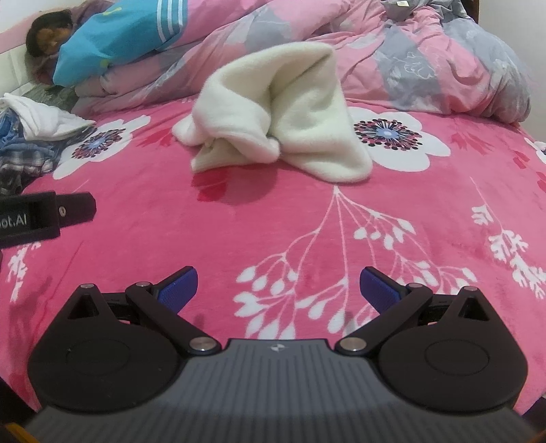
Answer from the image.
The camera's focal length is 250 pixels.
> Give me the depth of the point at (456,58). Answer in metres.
0.393
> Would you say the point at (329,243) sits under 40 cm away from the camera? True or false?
True
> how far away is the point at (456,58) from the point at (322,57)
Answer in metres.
0.434
